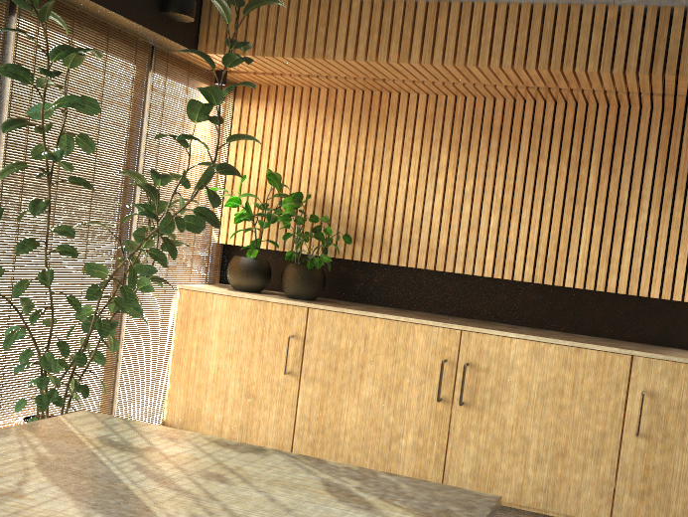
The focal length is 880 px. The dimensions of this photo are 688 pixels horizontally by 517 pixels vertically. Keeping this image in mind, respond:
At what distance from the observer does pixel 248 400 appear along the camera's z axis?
7090 millimetres

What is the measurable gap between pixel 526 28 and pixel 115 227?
3.19m

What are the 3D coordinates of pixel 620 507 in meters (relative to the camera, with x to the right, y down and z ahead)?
(1.94, 1.74, 6.10)

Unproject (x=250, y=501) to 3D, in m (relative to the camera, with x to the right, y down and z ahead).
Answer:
(-0.30, 0.77, 2.77)

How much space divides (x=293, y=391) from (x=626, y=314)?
8.84 feet

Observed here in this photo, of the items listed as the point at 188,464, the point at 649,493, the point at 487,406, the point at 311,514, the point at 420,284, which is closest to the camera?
the point at 311,514

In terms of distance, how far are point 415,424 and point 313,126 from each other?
270cm

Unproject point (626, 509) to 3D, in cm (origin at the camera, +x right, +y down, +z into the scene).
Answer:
(198, 175, 608)

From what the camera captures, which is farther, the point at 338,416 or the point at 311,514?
the point at 338,416

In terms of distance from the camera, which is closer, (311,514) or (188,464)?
(311,514)

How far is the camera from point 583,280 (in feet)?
22.3

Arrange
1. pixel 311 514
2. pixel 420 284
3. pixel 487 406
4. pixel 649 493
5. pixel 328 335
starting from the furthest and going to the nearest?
pixel 420 284
pixel 328 335
pixel 487 406
pixel 649 493
pixel 311 514

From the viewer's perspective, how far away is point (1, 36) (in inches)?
203

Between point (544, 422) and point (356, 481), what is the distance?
3461mm

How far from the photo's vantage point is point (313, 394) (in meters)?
6.90

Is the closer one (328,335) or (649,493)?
(649,493)

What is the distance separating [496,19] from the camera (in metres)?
5.95

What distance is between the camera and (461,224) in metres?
7.15

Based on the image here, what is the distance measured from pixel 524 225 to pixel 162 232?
3202 mm

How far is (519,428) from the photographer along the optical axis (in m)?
6.35

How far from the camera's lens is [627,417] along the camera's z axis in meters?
6.10

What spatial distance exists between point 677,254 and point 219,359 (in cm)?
371

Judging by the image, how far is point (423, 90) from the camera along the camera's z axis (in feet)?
23.5
